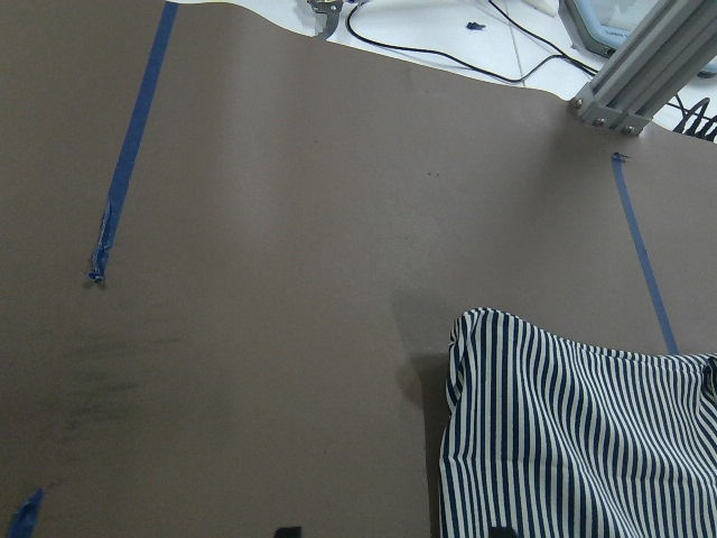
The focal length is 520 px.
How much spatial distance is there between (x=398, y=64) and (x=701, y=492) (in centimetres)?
39.3

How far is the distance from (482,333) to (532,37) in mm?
586

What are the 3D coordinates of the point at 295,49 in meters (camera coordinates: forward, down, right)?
(0.426, -0.182, -0.052)

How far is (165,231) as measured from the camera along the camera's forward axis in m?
0.316

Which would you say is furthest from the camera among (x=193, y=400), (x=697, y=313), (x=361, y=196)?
(x=697, y=313)

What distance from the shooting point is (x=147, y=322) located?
0.286 meters

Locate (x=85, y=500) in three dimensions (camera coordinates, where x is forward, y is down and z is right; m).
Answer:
(0.239, 0.105, -0.126)

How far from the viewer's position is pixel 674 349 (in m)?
0.393

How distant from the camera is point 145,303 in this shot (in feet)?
0.955

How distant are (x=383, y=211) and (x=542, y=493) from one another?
20.6 centimetres

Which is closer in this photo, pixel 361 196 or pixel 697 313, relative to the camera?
pixel 361 196

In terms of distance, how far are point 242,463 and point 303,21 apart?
52.1cm

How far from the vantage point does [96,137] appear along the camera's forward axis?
333 mm

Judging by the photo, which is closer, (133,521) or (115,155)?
(133,521)

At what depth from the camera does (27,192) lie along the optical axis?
30.2 cm

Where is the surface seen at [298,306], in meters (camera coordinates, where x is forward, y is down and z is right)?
(0.318, 0.021, -0.037)

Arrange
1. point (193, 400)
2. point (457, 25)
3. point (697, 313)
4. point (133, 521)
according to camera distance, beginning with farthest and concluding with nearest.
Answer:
point (457, 25)
point (697, 313)
point (193, 400)
point (133, 521)

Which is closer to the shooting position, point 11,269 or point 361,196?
point 11,269

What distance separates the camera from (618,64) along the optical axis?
446 millimetres

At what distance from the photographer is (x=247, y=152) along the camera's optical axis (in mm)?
362

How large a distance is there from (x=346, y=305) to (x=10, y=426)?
0.185m

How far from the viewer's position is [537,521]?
293 millimetres

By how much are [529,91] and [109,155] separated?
37.0cm
